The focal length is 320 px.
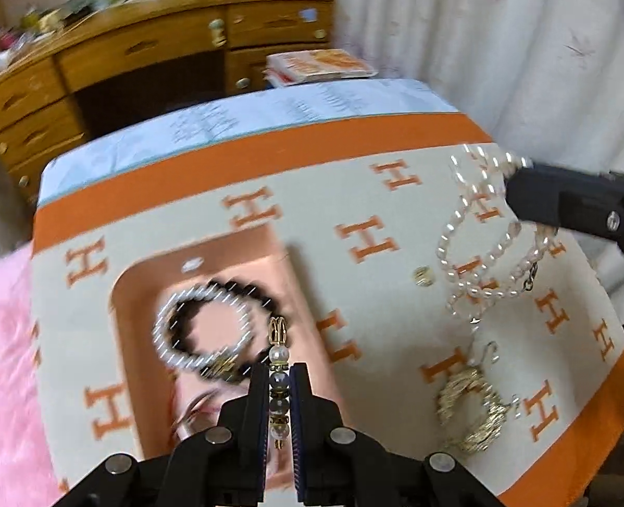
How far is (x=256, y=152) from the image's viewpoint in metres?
0.357

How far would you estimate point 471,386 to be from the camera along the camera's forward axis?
23.1cm

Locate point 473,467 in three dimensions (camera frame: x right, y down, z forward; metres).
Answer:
(0.139, 0.165, 0.193)

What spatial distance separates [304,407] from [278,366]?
2.9 cm

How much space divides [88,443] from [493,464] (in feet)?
1.095

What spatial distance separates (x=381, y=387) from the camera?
0.742ft

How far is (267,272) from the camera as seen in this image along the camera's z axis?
267 mm

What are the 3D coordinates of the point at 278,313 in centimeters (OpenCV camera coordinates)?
(-2.5, 4.6, 24.2)

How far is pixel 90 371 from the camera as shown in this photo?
0.201m

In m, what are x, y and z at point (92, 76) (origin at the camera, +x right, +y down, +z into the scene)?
(-0.603, -0.548, 0.666)

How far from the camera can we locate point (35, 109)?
0.619m

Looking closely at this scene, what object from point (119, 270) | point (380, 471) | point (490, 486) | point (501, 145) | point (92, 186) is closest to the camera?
point (380, 471)

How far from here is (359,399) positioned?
0.220 meters

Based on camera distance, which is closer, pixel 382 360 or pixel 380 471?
pixel 380 471

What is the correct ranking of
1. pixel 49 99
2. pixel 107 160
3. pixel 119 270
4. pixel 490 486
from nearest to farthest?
pixel 490 486 < pixel 119 270 < pixel 107 160 < pixel 49 99

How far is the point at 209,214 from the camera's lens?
0.299 meters

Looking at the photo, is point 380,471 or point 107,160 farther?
point 107,160

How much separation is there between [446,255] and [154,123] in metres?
0.403

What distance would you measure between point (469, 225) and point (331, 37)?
2.948 feet

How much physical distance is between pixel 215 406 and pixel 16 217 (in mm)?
1202

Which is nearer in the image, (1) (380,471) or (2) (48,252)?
(1) (380,471)

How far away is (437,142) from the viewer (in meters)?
0.417
